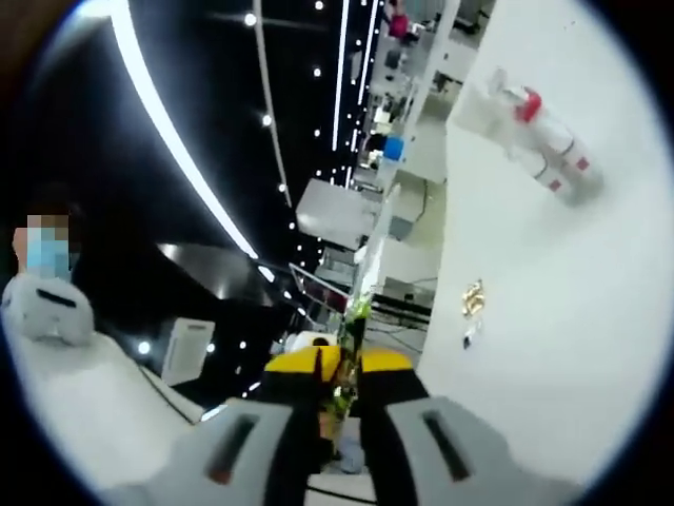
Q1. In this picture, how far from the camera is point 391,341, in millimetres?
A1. The camera is 1543mm from point 391,341.

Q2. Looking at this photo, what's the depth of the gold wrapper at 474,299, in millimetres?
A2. About 358mm.

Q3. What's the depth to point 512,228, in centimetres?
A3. The depth is 29.2cm.

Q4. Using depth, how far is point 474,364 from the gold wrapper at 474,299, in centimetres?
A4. Roughly 12.8cm in a straight line.

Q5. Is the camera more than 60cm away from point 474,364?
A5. No

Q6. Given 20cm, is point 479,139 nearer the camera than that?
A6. No

